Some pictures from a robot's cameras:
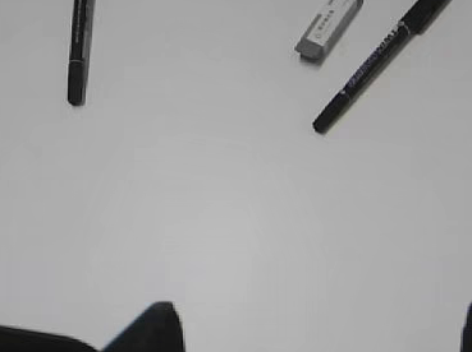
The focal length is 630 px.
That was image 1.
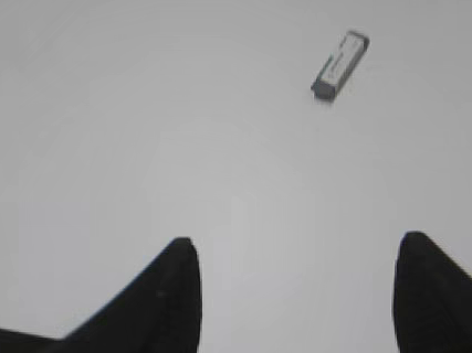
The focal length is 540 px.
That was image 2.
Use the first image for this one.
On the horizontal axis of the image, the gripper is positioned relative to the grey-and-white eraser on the left.
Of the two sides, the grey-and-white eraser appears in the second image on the right.
